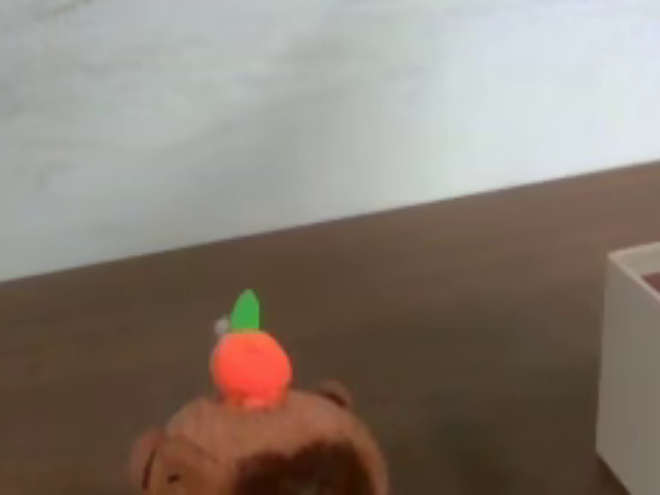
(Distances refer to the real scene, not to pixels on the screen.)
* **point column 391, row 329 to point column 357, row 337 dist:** 0.7 inches
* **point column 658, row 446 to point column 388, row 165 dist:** 13.5 inches
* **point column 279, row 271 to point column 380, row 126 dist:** 5.0 inches
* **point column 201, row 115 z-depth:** 23.5 inches
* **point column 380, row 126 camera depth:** 24.6 inches
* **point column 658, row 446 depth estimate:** 12.9 inches
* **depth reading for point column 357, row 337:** 19.3 inches
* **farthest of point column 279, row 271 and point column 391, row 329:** Point column 279, row 271
